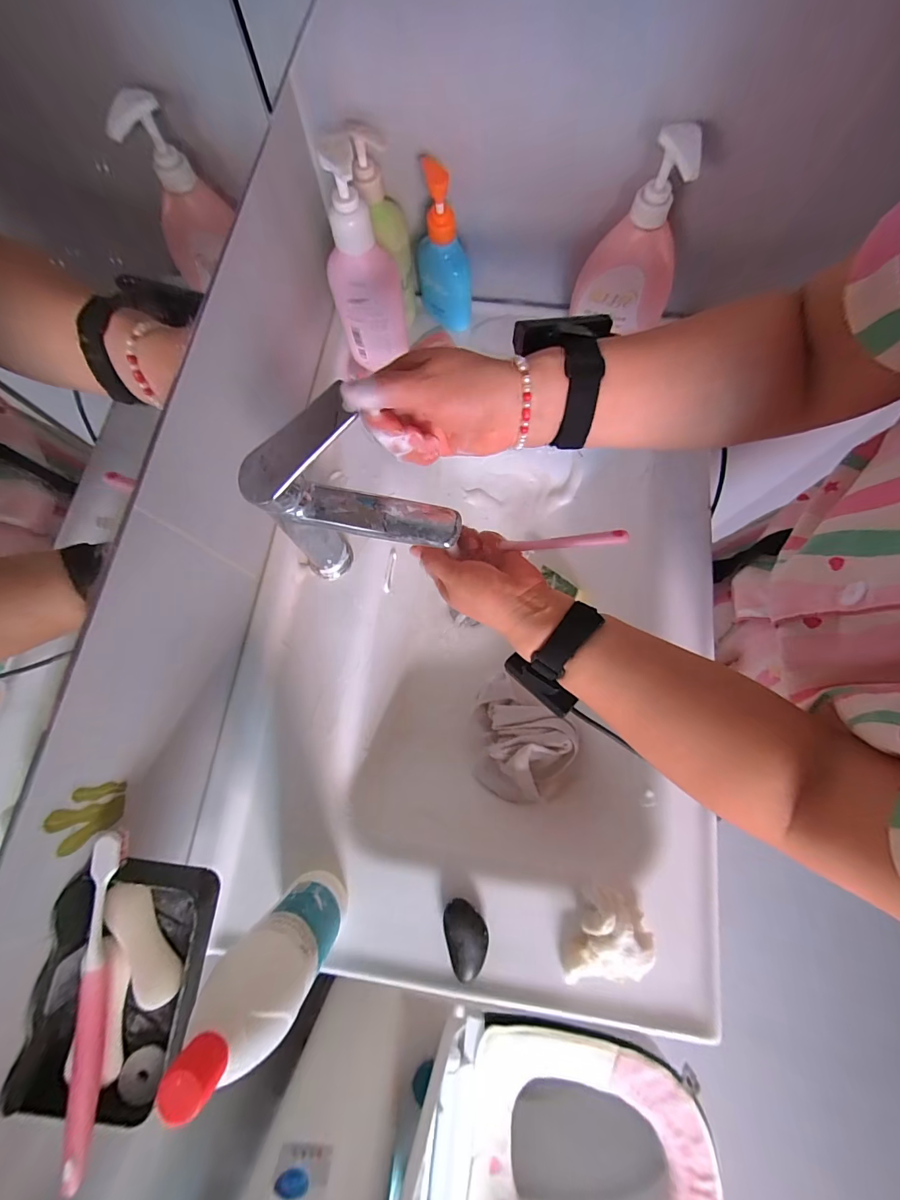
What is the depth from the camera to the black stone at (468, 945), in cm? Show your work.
Edges: (454, 898), (471, 982)
True span across the view ~ 8.1 cm
Span in pixels = sqrt((471 - 454)**2 + (982 - 898)**2) = 86 px
Focal length ~ 410 px
Depth = focal length * true span / span in pixels = 410 * 8.1 / 86 = 38.6 cm
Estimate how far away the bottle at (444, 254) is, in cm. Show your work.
Edges: (430, 154), (451, 334)
True span across the view ~ 21.9 cm
Span in pixels = sqrt((451 - 430)**2 + (334 - 154)**2) = 181 px
Depth = focal length * true span / span in pixels = 410 * 21.9 / 181 = 49.6 cm
